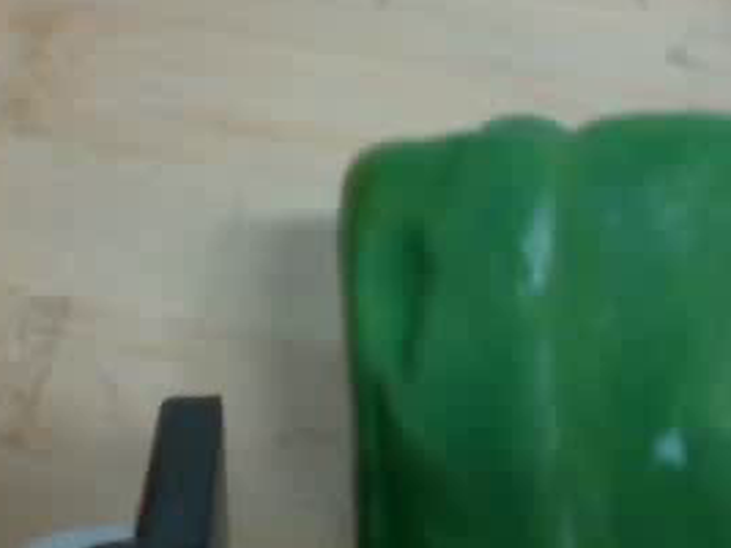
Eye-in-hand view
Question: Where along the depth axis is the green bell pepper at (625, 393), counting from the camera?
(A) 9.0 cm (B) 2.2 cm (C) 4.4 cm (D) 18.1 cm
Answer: (D)

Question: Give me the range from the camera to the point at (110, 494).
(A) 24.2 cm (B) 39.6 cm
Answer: (A)

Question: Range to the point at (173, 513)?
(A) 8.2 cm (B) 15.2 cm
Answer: (B)

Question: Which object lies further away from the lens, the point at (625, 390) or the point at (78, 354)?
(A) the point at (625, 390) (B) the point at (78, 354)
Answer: (B)

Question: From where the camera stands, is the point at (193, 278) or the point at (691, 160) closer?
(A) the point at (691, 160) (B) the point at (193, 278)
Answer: (A)

